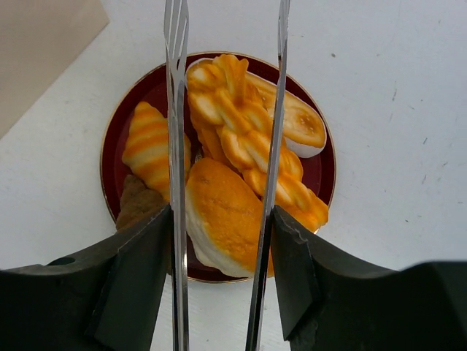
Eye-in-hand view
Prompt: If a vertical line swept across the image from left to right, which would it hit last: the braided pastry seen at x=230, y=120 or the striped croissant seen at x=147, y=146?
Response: the braided pastry

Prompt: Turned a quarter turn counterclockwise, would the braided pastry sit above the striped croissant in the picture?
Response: yes

